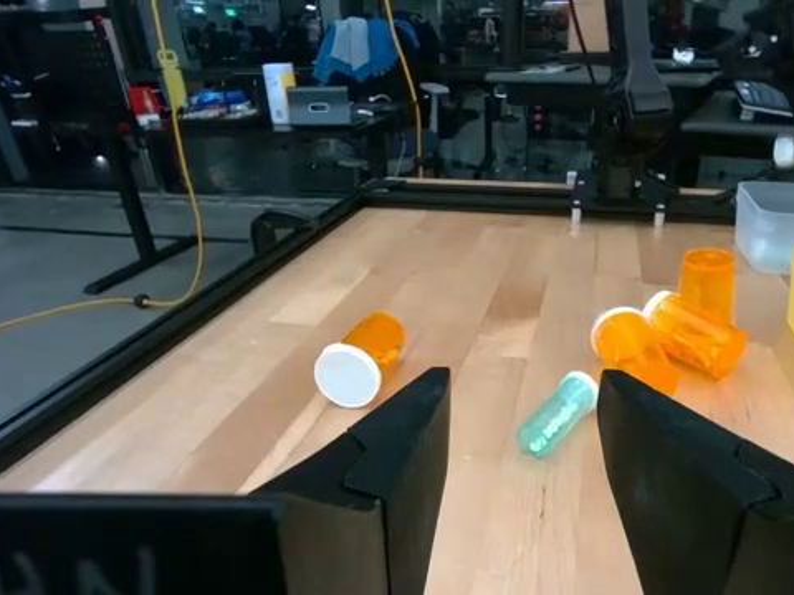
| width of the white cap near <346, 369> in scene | 4.4 cm. |
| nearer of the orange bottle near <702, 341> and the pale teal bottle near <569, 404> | The pale teal bottle. |
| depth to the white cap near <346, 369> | 35.5 cm. |
